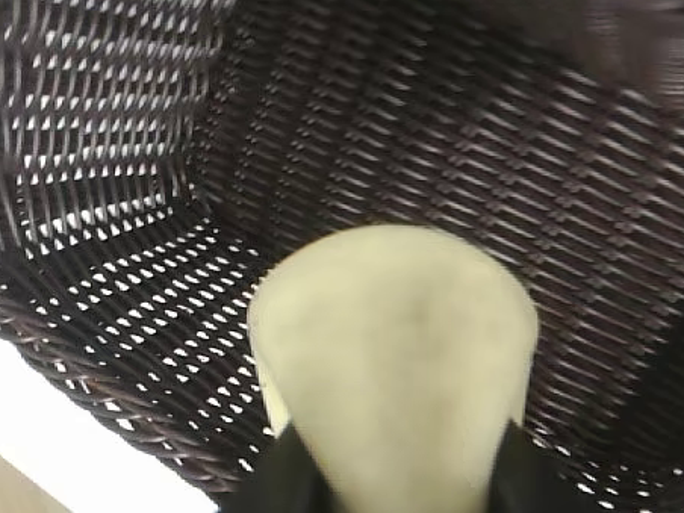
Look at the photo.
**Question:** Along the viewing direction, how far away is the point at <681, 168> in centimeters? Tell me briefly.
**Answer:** Depth: 24.3 centimetres.

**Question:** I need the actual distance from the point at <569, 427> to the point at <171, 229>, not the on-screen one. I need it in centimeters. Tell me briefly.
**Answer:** About 16.3 centimetres, straight-line.

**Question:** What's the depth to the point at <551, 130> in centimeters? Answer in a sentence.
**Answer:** The point at <551, 130> sits about 25.6 centimetres away.

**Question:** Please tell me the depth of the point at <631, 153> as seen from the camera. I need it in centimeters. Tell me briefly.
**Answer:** 24.8 centimetres from the camera.

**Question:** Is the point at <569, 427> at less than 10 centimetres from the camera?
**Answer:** No

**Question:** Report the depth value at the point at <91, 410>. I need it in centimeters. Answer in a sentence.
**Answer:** Its depth is about 24.6 centimetres.

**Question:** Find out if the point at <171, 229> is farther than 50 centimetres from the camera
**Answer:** No

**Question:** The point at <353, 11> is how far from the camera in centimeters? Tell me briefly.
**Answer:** 27.5 centimetres from the camera.

